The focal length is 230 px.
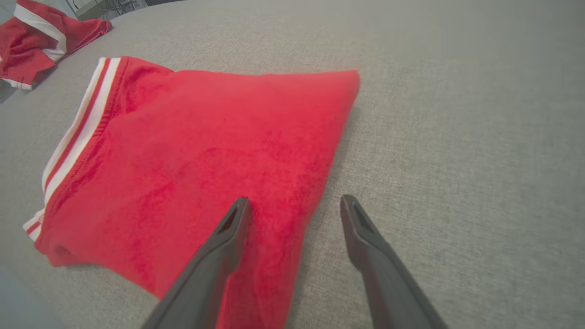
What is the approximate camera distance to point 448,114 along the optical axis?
0.469ft

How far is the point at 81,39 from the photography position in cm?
38.5

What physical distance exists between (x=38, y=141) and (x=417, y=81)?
0.393 metres

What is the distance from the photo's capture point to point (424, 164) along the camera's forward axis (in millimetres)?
130

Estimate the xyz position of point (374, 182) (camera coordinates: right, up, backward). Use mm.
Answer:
(48, 1, -132)

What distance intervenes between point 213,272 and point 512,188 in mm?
149

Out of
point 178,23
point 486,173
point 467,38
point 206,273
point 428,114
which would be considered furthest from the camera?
point 178,23

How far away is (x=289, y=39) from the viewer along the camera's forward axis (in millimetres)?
227

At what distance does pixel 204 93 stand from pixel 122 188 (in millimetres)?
84

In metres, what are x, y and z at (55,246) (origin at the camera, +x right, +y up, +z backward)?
(-0.157, -0.041, -0.143)

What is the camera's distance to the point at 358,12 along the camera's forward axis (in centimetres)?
23.2

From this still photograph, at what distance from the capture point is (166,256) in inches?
4.75

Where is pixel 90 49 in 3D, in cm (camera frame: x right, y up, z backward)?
(-33.1, 22.1, -35.4)

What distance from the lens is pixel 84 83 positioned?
0.281 meters

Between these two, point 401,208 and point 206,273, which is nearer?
point 206,273

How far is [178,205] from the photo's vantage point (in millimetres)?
131

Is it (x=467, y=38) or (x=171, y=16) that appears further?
(x=171, y=16)

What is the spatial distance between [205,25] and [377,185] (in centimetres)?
30.8

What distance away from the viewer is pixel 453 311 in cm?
9.9

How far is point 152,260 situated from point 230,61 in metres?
0.196

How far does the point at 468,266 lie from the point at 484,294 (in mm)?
13

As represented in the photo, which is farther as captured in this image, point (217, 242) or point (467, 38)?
point (467, 38)

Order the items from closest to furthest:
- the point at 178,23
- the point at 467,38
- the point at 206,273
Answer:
the point at 206,273 < the point at 467,38 < the point at 178,23
